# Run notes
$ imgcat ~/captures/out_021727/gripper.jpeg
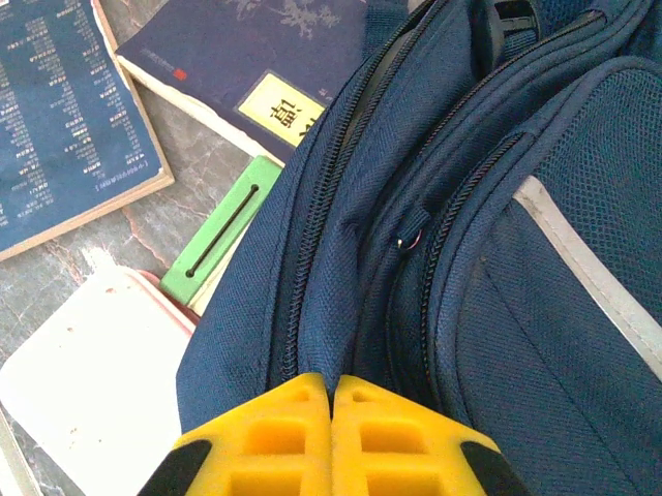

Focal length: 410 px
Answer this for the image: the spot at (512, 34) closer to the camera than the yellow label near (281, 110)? yes
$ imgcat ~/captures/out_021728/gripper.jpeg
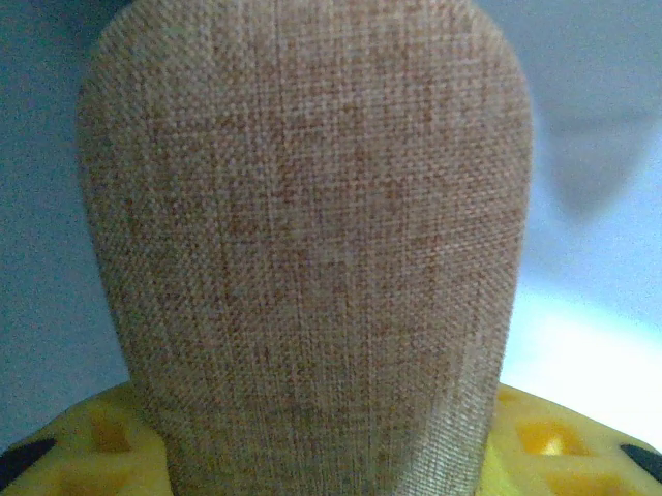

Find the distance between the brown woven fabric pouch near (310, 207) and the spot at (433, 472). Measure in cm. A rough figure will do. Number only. 4
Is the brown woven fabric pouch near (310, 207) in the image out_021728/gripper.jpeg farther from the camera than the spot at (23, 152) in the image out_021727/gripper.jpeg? no
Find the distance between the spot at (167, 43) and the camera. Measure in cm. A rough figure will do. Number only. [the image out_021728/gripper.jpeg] 5
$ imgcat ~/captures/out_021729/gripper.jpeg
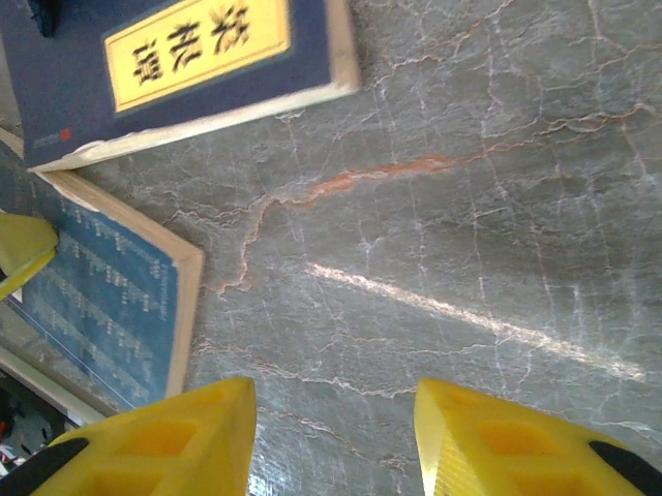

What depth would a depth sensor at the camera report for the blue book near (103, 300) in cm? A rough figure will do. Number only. 22
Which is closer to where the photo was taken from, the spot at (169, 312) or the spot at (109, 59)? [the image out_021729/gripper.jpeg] spot at (109, 59)
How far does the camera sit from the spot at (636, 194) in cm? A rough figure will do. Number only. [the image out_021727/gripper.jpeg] 13
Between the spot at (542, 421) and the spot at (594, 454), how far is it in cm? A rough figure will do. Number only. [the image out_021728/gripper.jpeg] 1
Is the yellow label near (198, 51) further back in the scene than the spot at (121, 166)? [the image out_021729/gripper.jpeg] no
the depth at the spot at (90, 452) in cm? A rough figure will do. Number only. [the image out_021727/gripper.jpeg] 19
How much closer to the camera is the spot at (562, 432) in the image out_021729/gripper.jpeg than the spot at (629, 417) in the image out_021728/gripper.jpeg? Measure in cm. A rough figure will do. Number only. 12
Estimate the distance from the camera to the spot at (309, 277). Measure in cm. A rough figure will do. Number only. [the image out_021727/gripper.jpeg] 10
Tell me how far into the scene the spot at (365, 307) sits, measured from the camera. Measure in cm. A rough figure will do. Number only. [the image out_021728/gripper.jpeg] 6
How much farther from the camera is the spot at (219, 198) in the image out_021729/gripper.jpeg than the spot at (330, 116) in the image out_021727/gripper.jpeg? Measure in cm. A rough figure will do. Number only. 6
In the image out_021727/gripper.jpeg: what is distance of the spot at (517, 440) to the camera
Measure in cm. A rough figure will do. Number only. 11
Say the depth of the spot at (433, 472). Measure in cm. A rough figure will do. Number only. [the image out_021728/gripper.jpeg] 6
